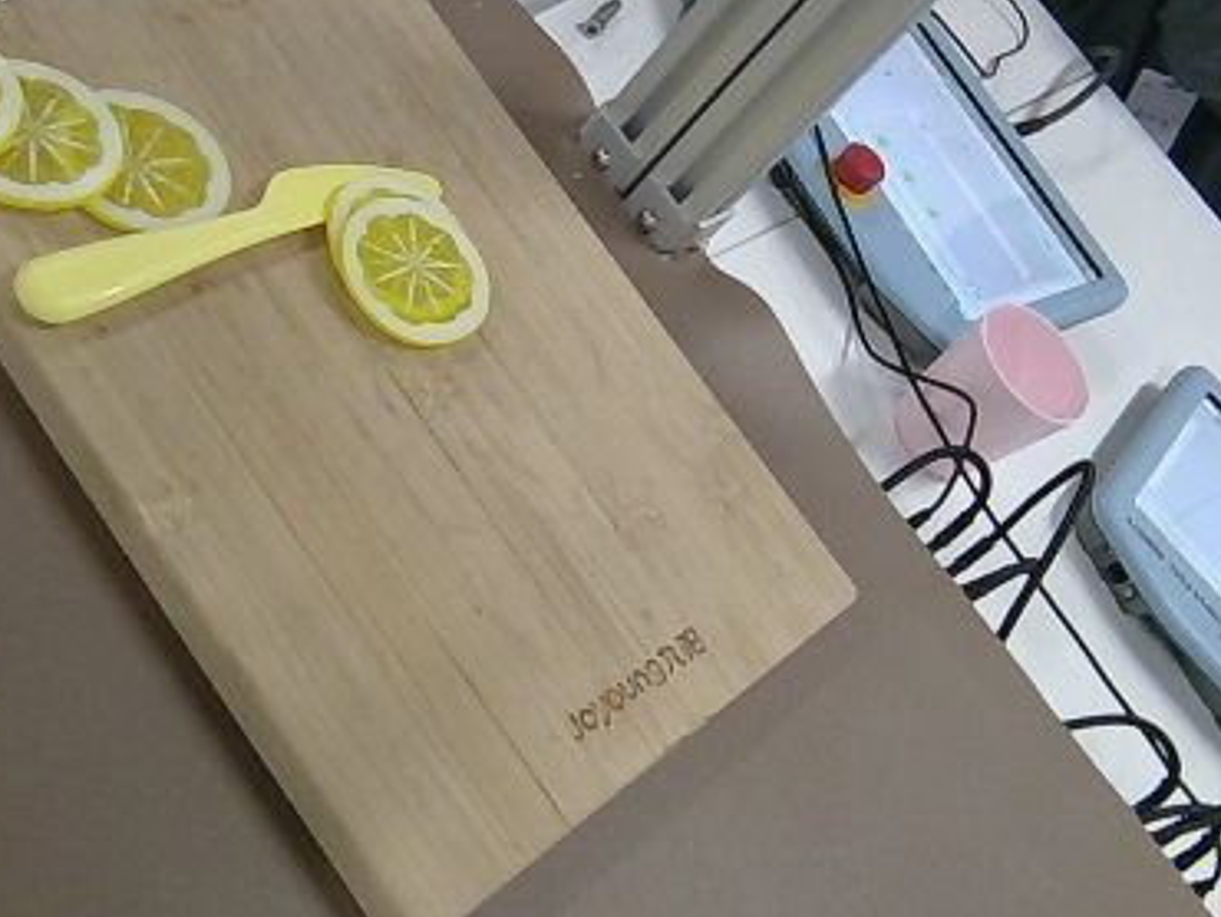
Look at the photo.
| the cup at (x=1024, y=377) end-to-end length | 4.0 inches. |
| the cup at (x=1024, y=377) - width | 2.5 inches. |
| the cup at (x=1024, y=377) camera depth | 31.2 inches. |
